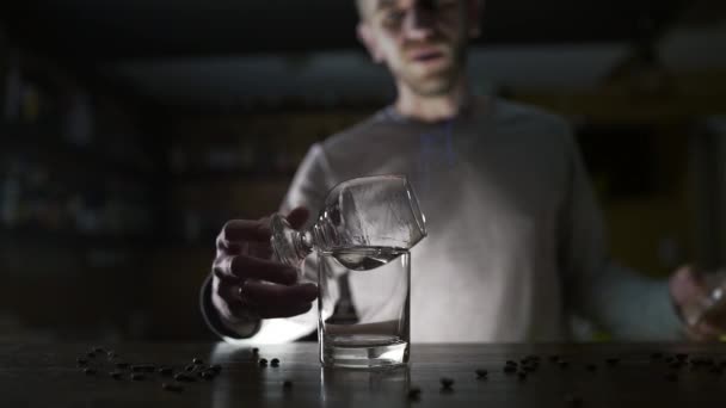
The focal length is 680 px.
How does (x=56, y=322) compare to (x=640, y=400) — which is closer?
(x=640, y=400)

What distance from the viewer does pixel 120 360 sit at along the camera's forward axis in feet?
2.43

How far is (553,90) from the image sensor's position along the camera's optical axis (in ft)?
15.7

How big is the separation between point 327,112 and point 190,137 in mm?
1089

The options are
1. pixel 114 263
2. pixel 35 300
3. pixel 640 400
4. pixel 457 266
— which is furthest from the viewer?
pixel 114 263

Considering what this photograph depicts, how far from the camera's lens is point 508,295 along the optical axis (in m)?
1.32

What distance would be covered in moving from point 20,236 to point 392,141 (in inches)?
88.6

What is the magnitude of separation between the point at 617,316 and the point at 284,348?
0.71m

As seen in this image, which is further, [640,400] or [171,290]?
[171,290]

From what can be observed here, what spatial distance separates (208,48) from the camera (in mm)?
3736

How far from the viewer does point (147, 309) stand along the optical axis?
4867 mm

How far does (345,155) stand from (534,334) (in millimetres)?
533

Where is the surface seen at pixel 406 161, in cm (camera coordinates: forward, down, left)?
(142, -9, -9)

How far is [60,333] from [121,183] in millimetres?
1344

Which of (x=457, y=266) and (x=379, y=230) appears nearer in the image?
(x=379, y=230)

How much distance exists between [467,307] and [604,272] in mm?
305

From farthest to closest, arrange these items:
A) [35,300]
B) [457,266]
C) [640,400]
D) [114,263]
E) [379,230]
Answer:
1. [114,263]
2. [35,300]
3. [457,266]
4. [379,230]
5. [640,400]

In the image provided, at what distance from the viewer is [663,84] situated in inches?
166

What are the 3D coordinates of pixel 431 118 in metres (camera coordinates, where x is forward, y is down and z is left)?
(1.46, -0.18, -0.15)

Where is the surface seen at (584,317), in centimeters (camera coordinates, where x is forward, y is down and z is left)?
(145, 24, -47)

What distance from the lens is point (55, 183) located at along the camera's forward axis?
3.49 meters

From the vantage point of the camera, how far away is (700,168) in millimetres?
4969

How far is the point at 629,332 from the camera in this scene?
126 cm
